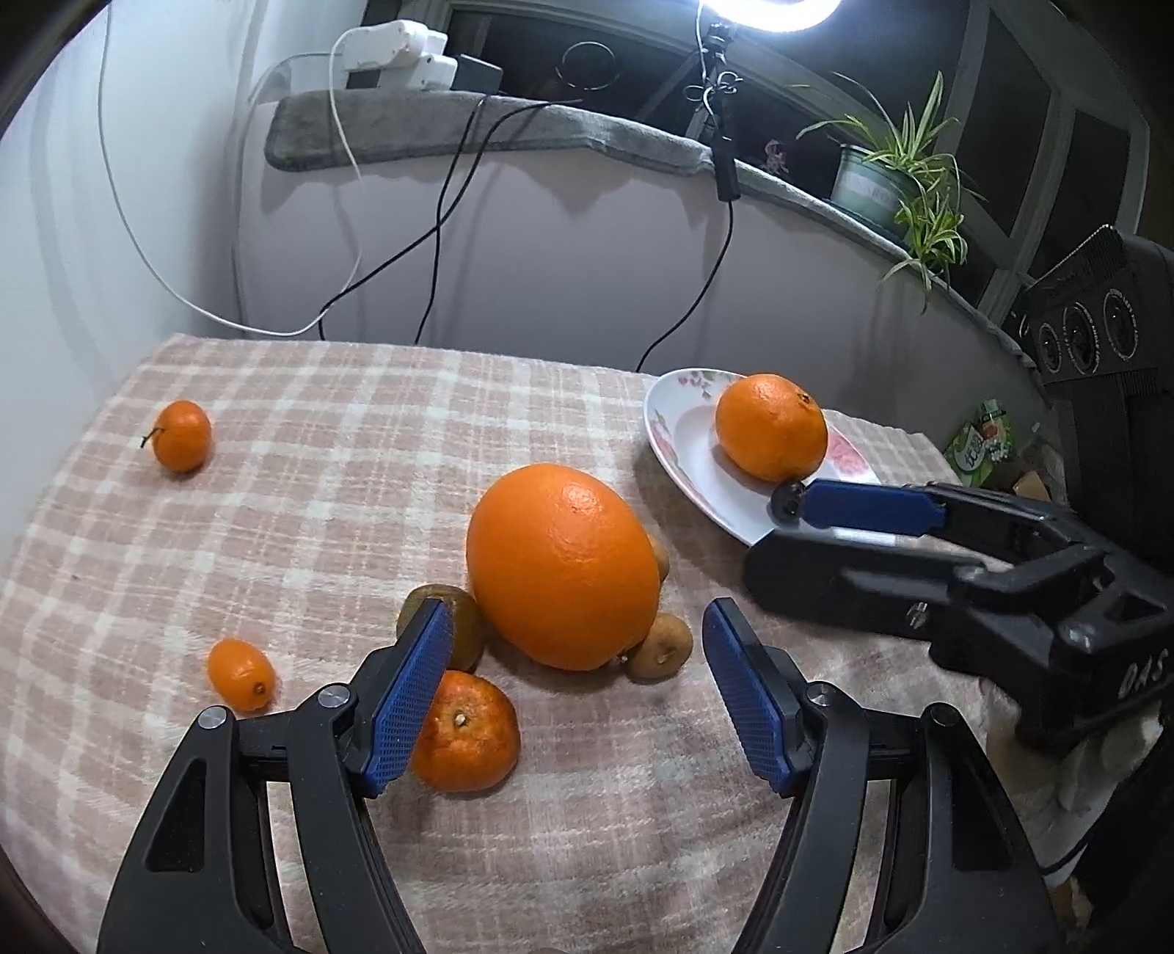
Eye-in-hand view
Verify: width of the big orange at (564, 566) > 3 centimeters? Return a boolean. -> True
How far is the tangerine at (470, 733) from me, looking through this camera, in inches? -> It's about 4.3 inches away.
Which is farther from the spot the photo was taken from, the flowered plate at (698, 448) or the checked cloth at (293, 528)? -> It would be the flowered plate.
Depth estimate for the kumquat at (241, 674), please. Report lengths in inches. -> It's about 4.2 inches away.
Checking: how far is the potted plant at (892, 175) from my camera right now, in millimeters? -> 381 millimeters or so.
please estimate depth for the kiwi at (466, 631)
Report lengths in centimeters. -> It's about 14.2 centimeters away.
